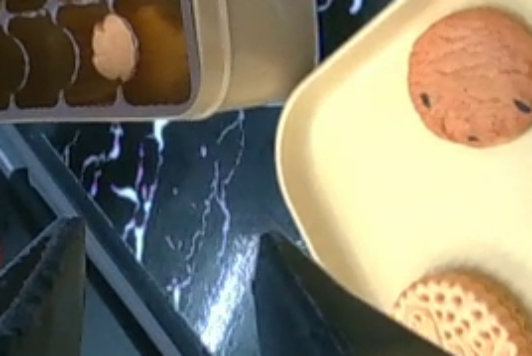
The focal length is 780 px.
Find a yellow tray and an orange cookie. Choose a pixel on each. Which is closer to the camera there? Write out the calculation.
Yellow tray: at (392, 203), depth ~ 26.3 cm
Orange cookie: at (475, 68), depth ~ 22.6 cm
Depths: 22.6 < 26.3
Answer: orange cookie
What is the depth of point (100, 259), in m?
0.439
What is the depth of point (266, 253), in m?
0.125
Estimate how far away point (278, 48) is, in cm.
27.0
